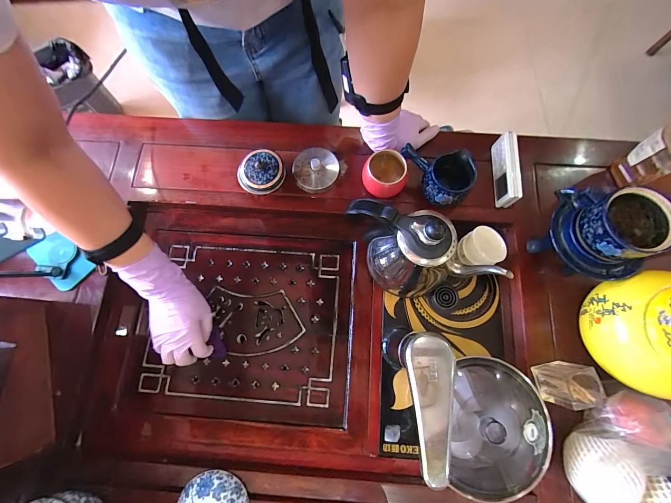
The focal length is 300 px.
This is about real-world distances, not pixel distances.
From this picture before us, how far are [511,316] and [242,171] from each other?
50.9 cm

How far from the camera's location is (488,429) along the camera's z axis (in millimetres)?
356

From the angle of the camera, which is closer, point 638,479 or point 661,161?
point 638,479

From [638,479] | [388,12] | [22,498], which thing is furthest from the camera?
[22,498]

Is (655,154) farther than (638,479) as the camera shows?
Yes

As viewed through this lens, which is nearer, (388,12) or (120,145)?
(388,12)

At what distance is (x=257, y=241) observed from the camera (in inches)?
21.30

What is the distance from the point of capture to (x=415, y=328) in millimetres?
498

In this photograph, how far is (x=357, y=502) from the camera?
0.42 metres

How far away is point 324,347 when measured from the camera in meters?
0.50

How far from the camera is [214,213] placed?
1.807 ft

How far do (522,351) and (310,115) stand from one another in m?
0.58

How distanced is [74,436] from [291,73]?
2.242ft

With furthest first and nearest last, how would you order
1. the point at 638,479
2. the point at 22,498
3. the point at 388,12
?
1. the point at 22,498
2. the point at 638,479
3. the point at 388,12

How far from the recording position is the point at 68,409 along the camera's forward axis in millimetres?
457

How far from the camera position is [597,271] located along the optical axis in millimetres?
401

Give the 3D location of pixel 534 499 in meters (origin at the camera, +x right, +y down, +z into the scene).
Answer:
(0.275, 0.343, 0.409)

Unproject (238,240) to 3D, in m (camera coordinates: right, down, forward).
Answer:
(-0.179, -0.021, 0.543)

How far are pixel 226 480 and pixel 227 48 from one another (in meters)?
0.64

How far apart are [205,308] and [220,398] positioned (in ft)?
0.50

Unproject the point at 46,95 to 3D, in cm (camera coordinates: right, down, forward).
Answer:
(-27.3, -14.8, 28.0)

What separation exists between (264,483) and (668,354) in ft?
1.76

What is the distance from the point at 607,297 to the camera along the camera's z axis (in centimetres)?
40.0
